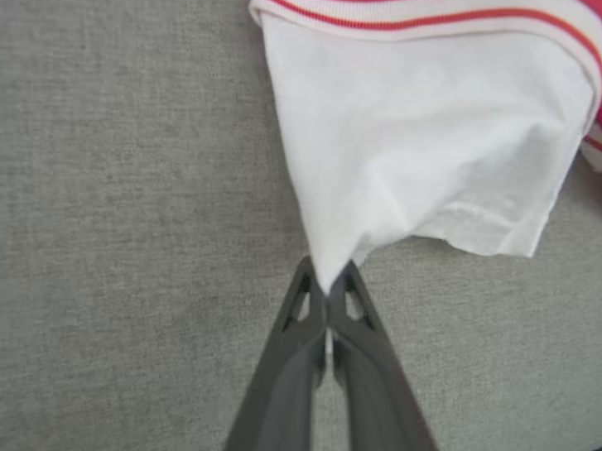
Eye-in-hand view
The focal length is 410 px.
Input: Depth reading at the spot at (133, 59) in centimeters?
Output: Approx. 13.9 cm
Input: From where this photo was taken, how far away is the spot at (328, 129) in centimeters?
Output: Approx. 11.6 cm
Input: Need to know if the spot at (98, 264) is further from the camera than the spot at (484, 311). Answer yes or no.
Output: No
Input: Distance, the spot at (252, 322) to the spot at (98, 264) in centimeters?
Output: Approx. 5.2 cm
